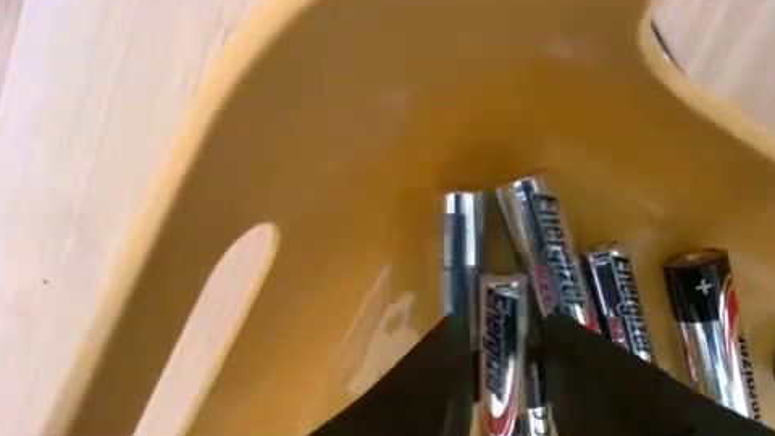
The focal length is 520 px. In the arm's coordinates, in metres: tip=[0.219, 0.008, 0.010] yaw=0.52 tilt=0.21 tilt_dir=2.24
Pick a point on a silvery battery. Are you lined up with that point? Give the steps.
Silvery battery: pixel (530, 205)
Where the gripper would land: (508, 337)
Error right in the picture ≈ 0.005 m
Error up in the picture ≈ 0.028 m
Picture right, in the arm's axes = (cos(yaw), sin(yaw)) = (cos(0.52), sin(0.52)) = (0.868, 0.497)
Picture up, in the arm's axes = (-sin(yaw), cos(yaw)) = (-0.497, 0.868)
Move = error right × picture right + error up × picture up = 0.005 × (0.868, 0.497) + 0.028 × (-0.497, 0.868) = (-0.010, 0.027) m
Goal = tip + move = (0.219, 0.008) + (-0.010, 0.027) = (0.209, 0.035) m
Distance to move = √((-0.010)² + 0.027²) = 0.029 m
Lined up (within 0.02 m)? 0.029 ≥ 0.02, so no
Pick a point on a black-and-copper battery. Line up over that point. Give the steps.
Black-and-copper battery: pixel (606, 260)
Where the gripper would land: (508, 337)
Error right in the picture ≈ 0.023 m
Error up in the picture ≈ 0.016 m
Picture right, in the arm's axes = (cos(yaw), sin(yaw)) = (cos(0.52), sin(0.52)) = (0.868, 0.497)
Picture up, in the arm's axes = (-sin(yaw), cos(yaw)) = (-0.497, 0.868)
Move = error right × picture right + error up × picture up = 0.023 × (0.868, 0.497) + 0.016 × (-0.497, 0.868) = (0.012, 0.025) m
Goal = tip + move = (0.219, 0.008) + (0.012, 0.025) = (0.231, 0.033) m
Distance to move = √(0.012² + 0.025²) = 0.028 m
Lined up to begin with (within 0.02 m)? 0.028 ≥ 0.02, so no
